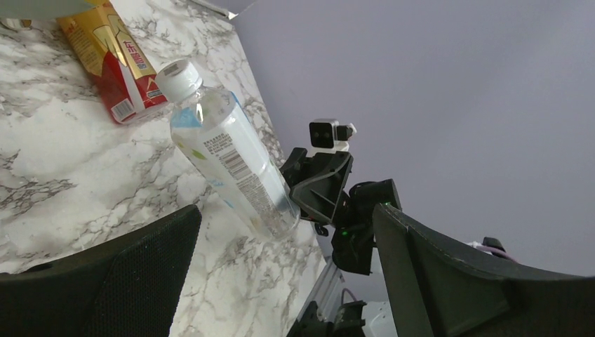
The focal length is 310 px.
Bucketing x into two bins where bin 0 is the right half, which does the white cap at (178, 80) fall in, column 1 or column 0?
column 1
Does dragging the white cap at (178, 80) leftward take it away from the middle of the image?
yes
